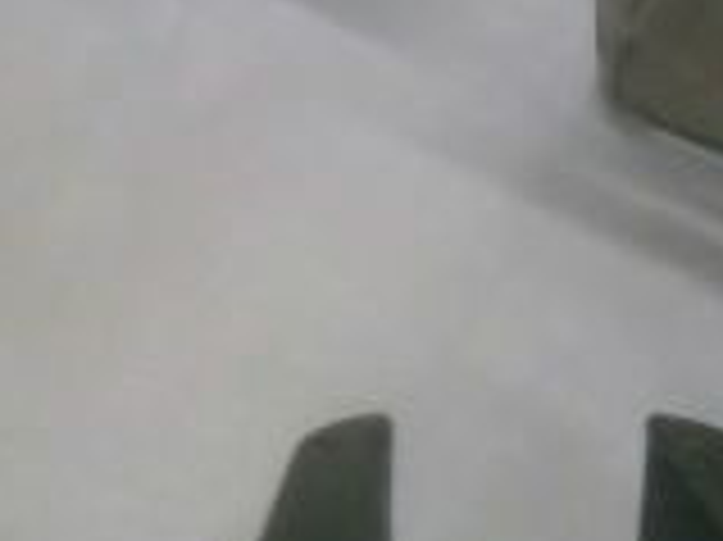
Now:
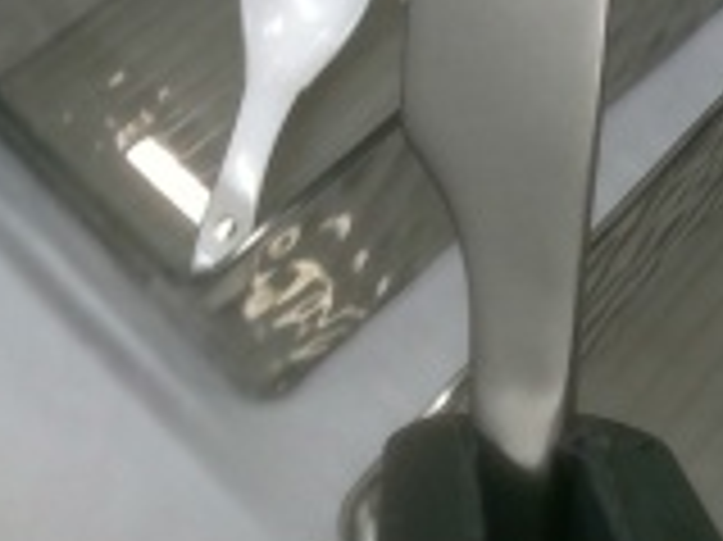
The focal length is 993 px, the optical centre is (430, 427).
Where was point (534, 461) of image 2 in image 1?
moved
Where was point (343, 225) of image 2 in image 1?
out of view
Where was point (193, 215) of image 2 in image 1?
out of view
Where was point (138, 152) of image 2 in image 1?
out of view
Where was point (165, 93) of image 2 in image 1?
out of view
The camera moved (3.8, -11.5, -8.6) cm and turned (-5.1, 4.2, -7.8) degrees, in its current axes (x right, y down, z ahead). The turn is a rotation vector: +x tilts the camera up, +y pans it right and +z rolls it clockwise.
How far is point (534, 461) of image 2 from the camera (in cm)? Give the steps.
Match in image 1: it moved, so can't triangulate
Estimated depth ≈ 9.5 cm
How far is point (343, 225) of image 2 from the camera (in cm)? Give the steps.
Match in image 1: out of view, so can't triangulate
Estimated depth ≈ 23.3 cm
